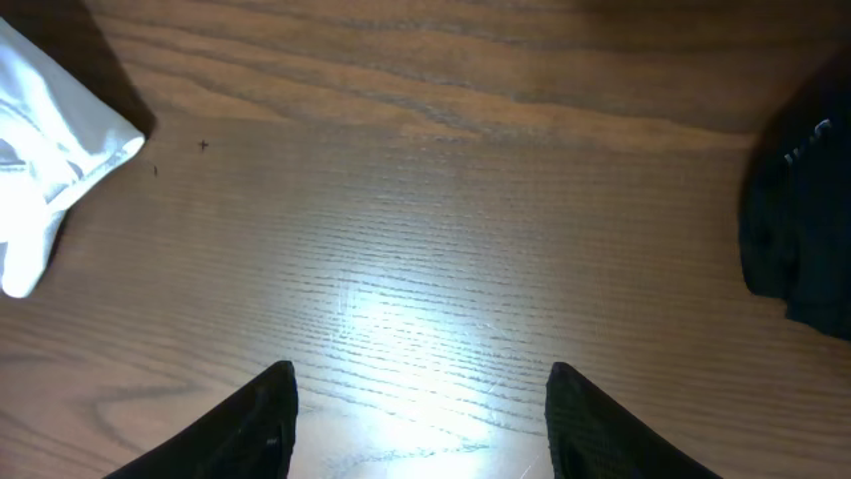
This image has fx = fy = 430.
<question>From the wrist cam's point of view, where is the cloth seen at column 69, row 140 relative to the gripper's aim, horizontally and vertically in inches? Roughly is fine.</question>
<answer>8 inches to the left / 1 inch up</answer>
<question>In this picture, the black garment seen at column 795, row 205 is left of the gripper or right?</question>
<answer>Right</answer>
<question>How far in front of the tool tip does the cloth seen at column 69, row 140 sit along the gripper's axis, ignoring sideways offset in inches? Roughly is fine.</question>
<answer>Approx. 7 inches</answer>
<question>how far ahead of the gripper tips is the black garment seen at column 795, row 205 along its axis
(in inches) Roughly is fine.</question>
<answer>Approx. 4 inches</answer>
